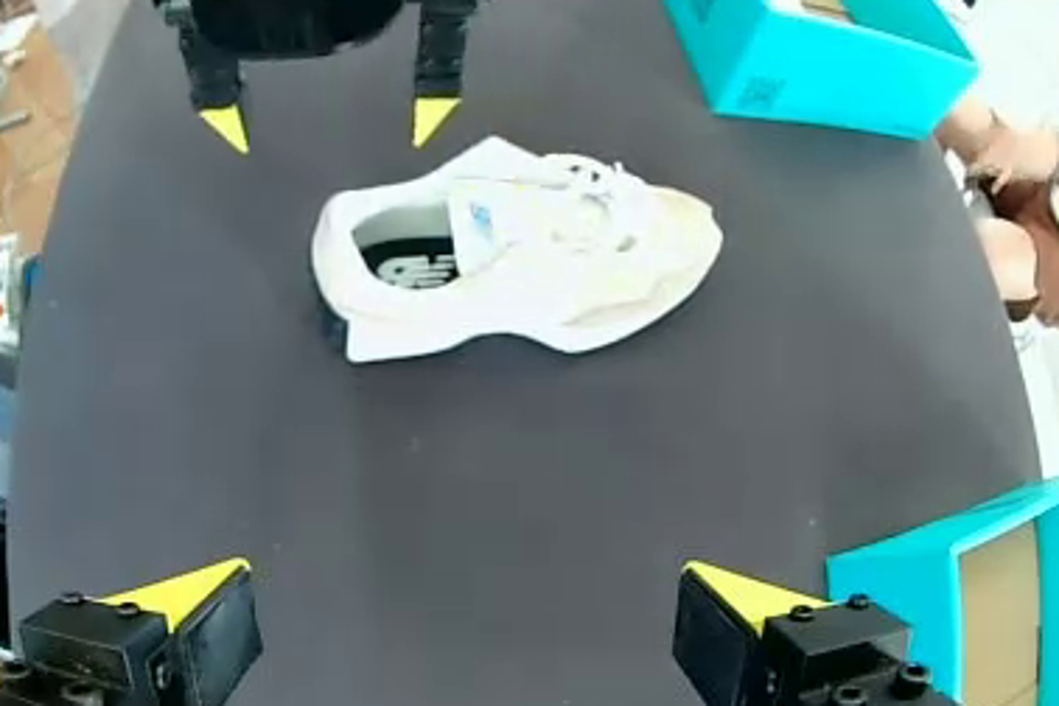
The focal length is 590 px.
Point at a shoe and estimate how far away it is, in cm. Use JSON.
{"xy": [556, 250], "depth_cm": 33.6}
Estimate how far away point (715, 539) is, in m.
0.377
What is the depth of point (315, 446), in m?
0.395
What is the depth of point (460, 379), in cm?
41.2
